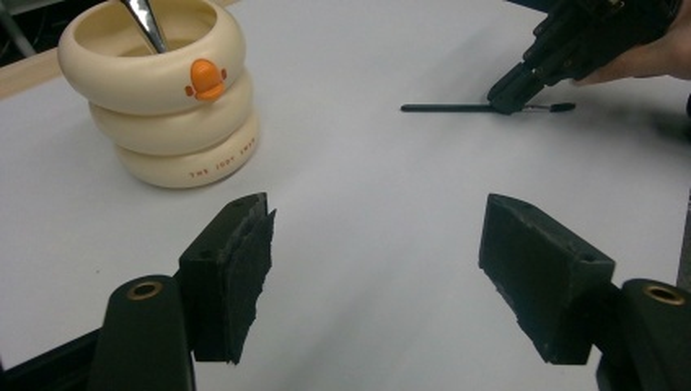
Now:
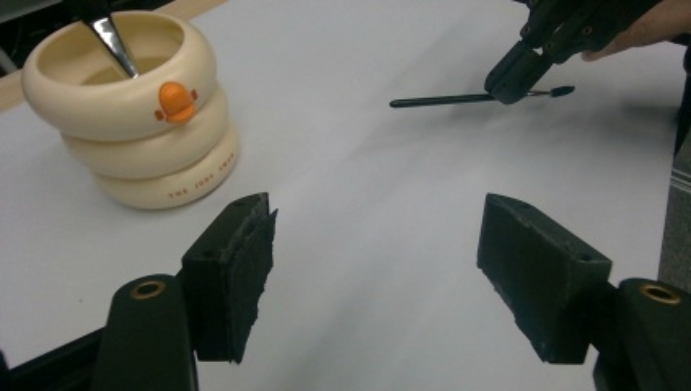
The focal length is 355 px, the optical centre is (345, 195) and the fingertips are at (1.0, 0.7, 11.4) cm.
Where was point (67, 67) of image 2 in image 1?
[101, 43]
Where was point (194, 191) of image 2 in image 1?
[215, 172]
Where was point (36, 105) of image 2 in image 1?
[70, 73]
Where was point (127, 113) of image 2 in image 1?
[158, 86]
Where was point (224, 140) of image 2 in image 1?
[246, 125]
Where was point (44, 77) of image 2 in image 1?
[81, 47]
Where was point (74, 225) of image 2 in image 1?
[94, 199]
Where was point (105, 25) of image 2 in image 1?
[140, 3]
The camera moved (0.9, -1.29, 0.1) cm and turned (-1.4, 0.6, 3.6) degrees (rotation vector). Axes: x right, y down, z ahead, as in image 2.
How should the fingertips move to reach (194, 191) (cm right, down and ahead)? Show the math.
In image 1: (215, 172)
Lens distortion: small
Corrected for the turn = (215, 172) rotated by (1.4, -0.6, -3.6) degrees = (209, 172)
Parallax in y = 172 - 191 = -19 px
Pixels from centre = 172 - 195 = -23 px
Depth = (focal length * move down - pixels from centre * move ahead) / parallax = (355 * (-1.29) - (-23) * 0.1) / (-19) = (-457.95 - (-2.3)) / (-19) = -455.65 / (-19) = 24.0 cm
Right of the camera = (x - centre x) * depth / focal length = (194 - 345) * 24.0 / 355 = -10.2 cm
Down from the camera = (y - centre y) * depth / focal length = (191 - 195) * 24.0 / 355 = -0.3 cm
From the fingertips = (right, down, depth) - fingertips = (-10.2, -0.3, 24.0) - (1.0, 0.7, 11.4) = (-11.2, -1.0, 12.6) cm
Between the fingers? no
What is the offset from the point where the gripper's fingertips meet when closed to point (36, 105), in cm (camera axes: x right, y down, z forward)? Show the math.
In image 1: (70, 73)
Lens distortion: small
Corrected for the turn = (70, 73) rotated by (1.4, -0.6, -3.6) degrees = (54, 80)
Parallax in y = 80 - 105 = -25 px
Pixels from centre = 80 - 195 = -115 px
Depth = (focal length * move down - pixels from centre * move ahead) / parallax = (355 * (-1.29) - (-115) * 0.1) / (-25) = (-457.95 - (-11.5)) / (-25) = -446.45 / (-25) = 17.9 cm
Right of the camera: about -15.8 cm
Down from the camera: about -4.6 cm
From the fingertips = (right, down, depth) - fingertips = (-15.8, -4.6, 17.9) - (1.0, 0.7, 11.4) = (-16.8, -5.3, 6.5) cm
Between the fingers? no
